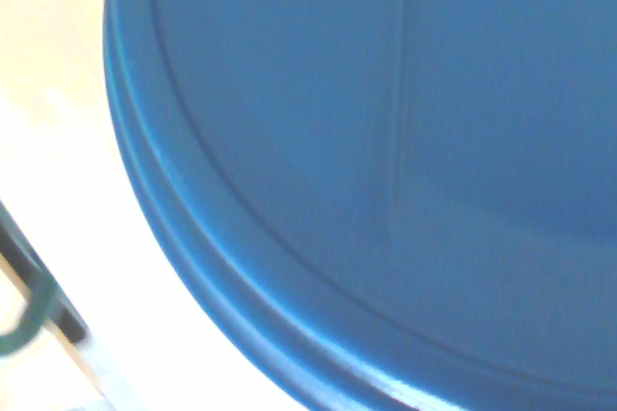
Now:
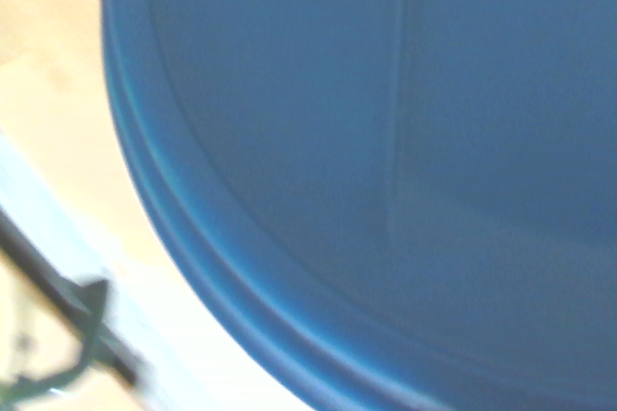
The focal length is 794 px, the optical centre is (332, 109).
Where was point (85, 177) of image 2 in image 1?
[44, 190]
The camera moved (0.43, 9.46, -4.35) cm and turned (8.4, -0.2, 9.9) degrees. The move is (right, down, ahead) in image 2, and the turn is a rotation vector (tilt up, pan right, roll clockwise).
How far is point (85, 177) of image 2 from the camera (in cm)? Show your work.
Same point in image 1: (44, 190)
Lens distortion: small
Without the rotation = (44, 190) rotated by (-8.4, 0.2, -9.9) degrees = (67, 360)
Shift in y = 360 - 177 = 183 px
Pixels from centre = 360 - 109 = 251 px
Depth = (focal length * move down - pixels from centre * move ahead) / shift = (794 * 9.46 - 251 * (-4.35)) / 183 = (7511.24 - (-1091.85)) / 183 = 8603.09 / 183 = 47.0 cm
